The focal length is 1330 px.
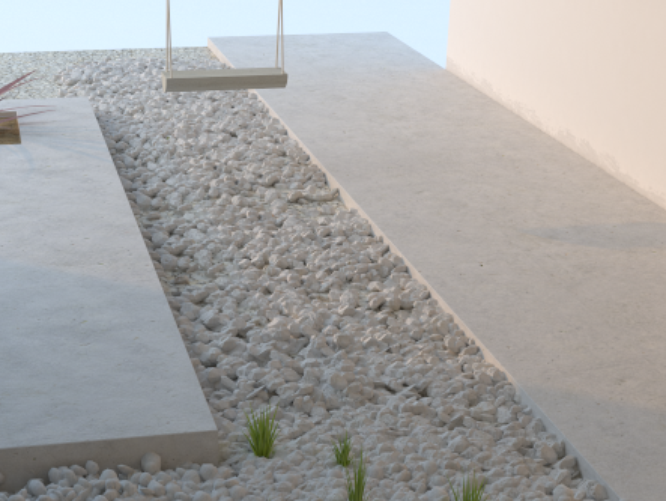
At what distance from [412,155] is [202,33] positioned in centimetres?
645

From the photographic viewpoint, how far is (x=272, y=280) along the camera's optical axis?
4183mm

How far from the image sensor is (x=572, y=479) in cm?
310

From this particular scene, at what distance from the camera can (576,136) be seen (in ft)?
18.4

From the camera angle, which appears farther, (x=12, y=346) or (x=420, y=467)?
(x=12, y=346)

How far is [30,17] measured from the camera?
12195 millimetres

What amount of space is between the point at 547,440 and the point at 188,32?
8939 mm

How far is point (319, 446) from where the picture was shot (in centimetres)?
313

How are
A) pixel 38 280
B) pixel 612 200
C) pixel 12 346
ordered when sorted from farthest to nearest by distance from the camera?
1. pixel 612 200
2. pixel 38 280
3. pixel 12 346

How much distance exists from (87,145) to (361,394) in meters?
2.32

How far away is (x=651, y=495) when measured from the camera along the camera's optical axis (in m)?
2.93

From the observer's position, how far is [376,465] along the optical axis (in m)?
3.02

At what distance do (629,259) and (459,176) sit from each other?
1019mm

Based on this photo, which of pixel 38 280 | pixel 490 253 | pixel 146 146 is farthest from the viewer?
pixel 146 146

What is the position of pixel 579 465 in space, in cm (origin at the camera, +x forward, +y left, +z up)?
(311, -58, -50)

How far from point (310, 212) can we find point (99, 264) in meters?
1.08

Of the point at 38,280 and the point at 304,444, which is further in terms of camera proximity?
the point at 38,280

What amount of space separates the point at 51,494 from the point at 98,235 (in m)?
1.57

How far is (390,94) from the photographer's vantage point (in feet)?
21.4

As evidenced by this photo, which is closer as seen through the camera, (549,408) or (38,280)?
(549,408)

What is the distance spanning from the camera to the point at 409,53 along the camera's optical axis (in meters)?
7.47

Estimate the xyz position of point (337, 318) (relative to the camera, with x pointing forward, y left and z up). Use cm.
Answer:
(387, -1, -20)

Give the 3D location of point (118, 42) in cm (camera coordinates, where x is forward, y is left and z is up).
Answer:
(1117, 179, 172)
